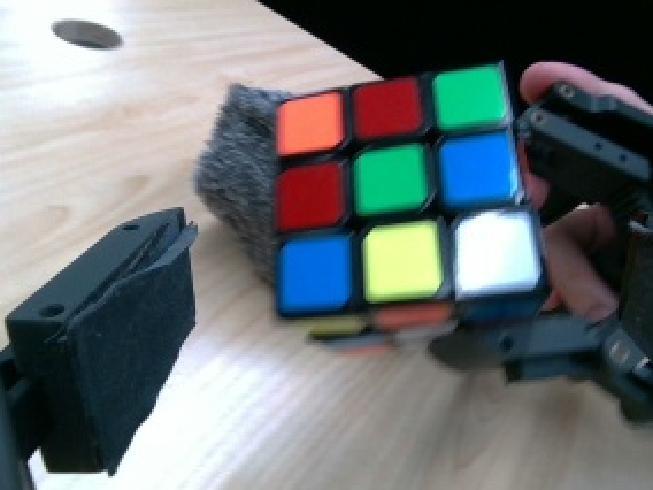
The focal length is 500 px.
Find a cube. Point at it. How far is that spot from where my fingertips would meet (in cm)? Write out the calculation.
Where the fingertips would meet: pixel (398, 258), depth ≈ 11.4 cm
Cube: pixel (392, 194), depth ≈ 11.1 cm
Forward = object depth − fingertip depth = 11.1 − 11.4 = -0.3 cm
Right of the fingertips ≈ -0.2 cm
Down from the fingertips ≈ -1.4 cm
Straight-line distance = √(forward² + right² + down²) = √((-0.3)² + (-0.2)² + (-1.4)²) = 1.4 cm
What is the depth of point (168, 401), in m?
0.194
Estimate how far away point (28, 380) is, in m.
0.063
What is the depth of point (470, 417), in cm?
24.2
